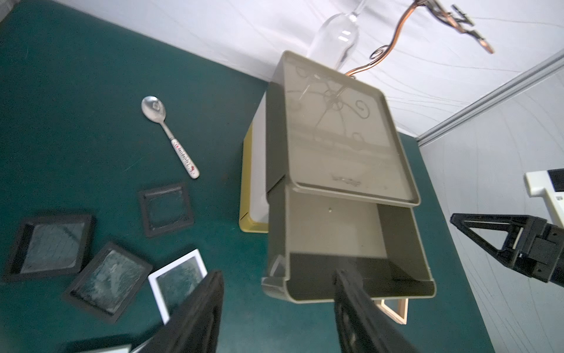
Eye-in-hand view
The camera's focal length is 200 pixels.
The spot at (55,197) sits 279 millimeters from the camera.
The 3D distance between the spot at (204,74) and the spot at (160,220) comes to 335 millimeters.
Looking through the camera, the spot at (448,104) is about 670 millimeters away.
